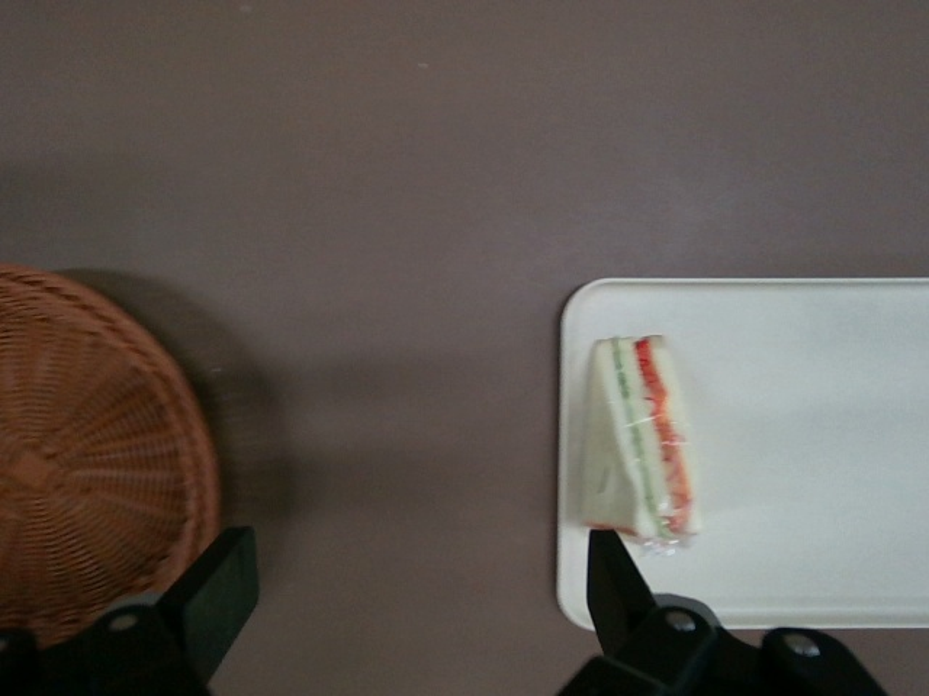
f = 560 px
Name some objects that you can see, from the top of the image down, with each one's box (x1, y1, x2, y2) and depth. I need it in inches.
1. brown wicker basket: [0, 264, 219, 647], 15.9 in
2. white tray: [557, 280, 929, 628], 16.4 in
3. wrapped sandwich: [581, 336, 700, 551], 13.2 in

